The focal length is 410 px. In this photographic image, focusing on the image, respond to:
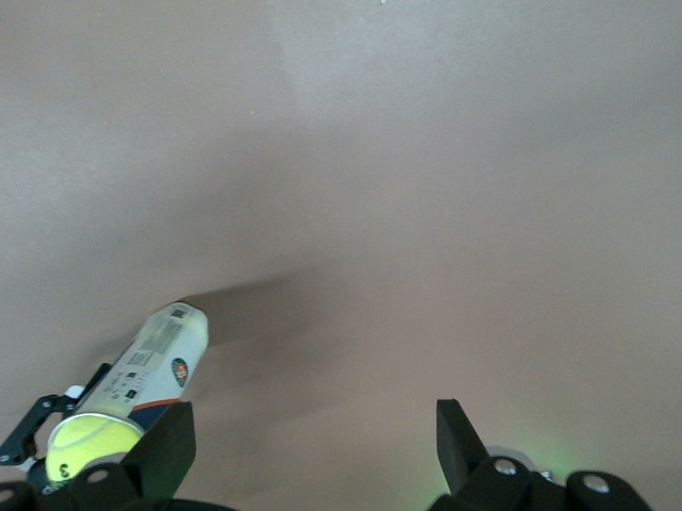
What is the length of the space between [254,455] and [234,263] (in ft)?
0.99

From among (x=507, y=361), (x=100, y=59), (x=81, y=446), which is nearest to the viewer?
(x=81, y=446)

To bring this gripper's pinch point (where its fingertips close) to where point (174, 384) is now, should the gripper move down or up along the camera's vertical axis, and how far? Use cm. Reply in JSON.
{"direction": "down", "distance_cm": 6.0}

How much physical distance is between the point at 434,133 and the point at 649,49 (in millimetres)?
241

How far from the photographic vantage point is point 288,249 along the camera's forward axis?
486mm

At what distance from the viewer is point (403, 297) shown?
519mm

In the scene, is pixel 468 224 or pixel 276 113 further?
pixel 468 224

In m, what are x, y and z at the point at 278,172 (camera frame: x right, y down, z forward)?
(-0.071, -0.093, 0.454)

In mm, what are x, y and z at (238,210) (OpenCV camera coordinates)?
(-119, -53, 466)

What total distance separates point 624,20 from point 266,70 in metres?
0.37

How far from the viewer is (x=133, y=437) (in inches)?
12.44

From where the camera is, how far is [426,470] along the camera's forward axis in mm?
631

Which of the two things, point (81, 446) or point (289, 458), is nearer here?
point (81, 446)

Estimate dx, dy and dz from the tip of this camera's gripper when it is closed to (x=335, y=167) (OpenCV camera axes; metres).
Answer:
(0.001, -0.159, 0.292)

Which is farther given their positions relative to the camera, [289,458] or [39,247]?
[289,458]

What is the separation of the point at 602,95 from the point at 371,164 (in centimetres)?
26.4

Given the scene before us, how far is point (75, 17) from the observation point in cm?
38.9

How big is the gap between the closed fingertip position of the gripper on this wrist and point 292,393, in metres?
0.42

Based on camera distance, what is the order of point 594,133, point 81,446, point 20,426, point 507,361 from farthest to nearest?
1. point 507,361
2. point 594,133
3. point 20,426
4. point 81,446

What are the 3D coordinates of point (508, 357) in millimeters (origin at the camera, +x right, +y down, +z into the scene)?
(227, 138, 564)

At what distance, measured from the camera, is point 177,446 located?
133 millimetres

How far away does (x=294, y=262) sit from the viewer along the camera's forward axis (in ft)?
1.62

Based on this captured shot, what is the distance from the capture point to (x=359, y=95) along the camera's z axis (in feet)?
1.41

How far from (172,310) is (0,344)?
233 millimetres

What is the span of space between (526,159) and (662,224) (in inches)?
8.03

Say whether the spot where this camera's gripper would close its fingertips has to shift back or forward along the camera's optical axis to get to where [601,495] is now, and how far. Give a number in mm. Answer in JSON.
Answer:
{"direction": "back", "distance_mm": 73}

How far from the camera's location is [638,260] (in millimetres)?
523
